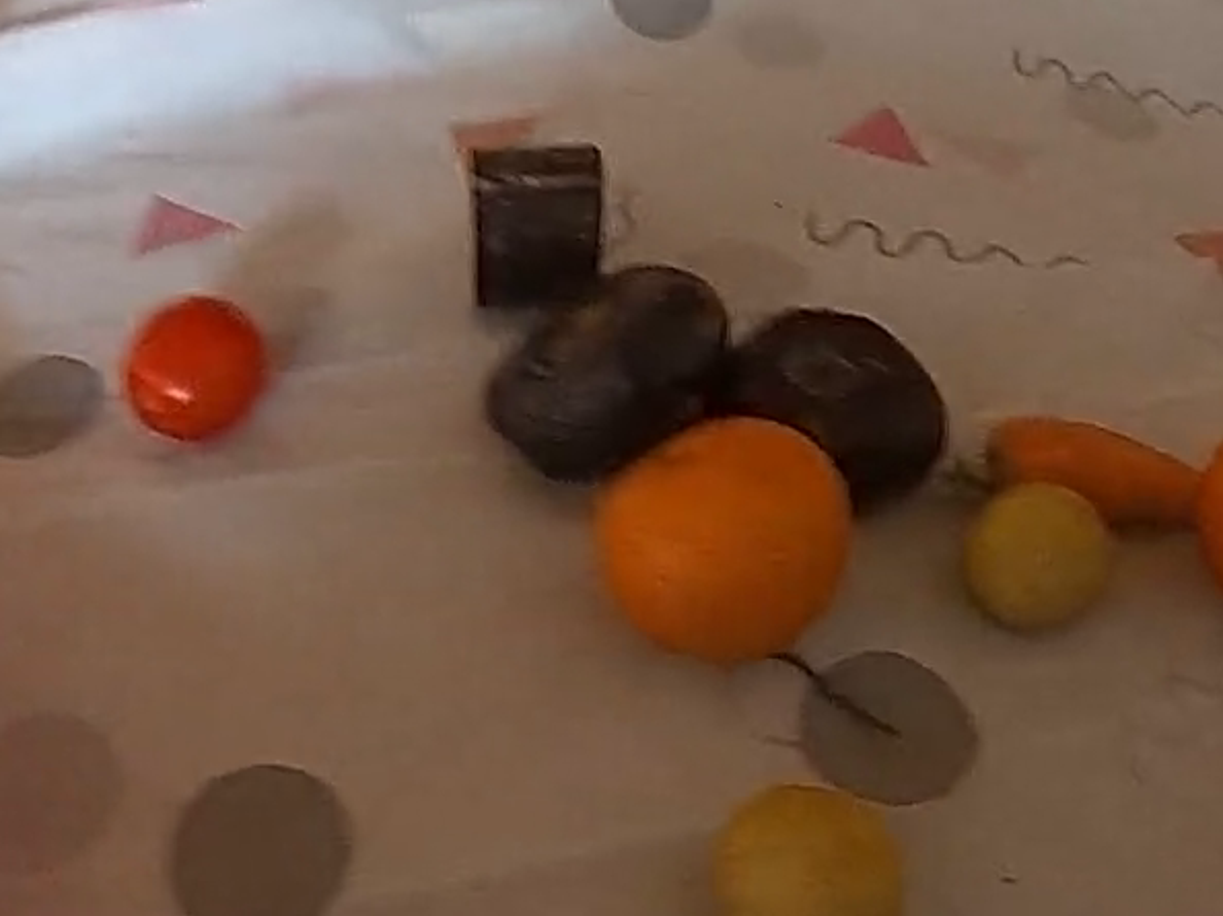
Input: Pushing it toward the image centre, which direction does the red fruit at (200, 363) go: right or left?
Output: right
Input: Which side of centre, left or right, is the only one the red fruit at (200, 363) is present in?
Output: left
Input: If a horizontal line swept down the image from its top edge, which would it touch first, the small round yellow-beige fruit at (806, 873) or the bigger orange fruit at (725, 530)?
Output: the bigger orange fruit
